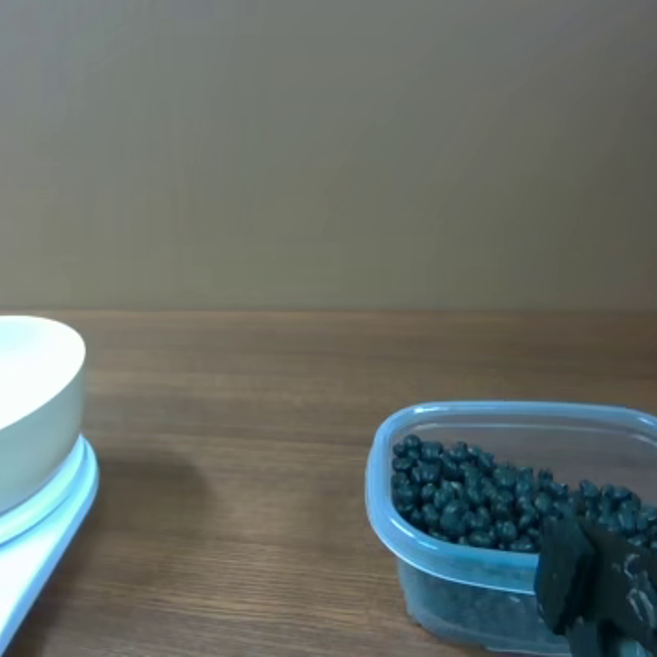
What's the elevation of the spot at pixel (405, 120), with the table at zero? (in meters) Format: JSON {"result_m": 0.187}
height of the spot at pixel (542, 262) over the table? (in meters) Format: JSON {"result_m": 0.048}
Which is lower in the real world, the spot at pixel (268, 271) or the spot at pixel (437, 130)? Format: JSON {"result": "spot at pixel (268, 271)"}
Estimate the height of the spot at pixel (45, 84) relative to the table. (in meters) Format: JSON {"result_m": 0.241}
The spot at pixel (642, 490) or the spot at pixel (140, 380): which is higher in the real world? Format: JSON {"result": "spot at pixel (642, 490)"}
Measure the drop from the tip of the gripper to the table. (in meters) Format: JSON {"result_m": 0.187}
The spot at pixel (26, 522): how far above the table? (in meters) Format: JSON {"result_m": 0.036}
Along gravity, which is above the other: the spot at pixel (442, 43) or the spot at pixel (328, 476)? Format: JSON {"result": "spot at pixel (442, 43)"}
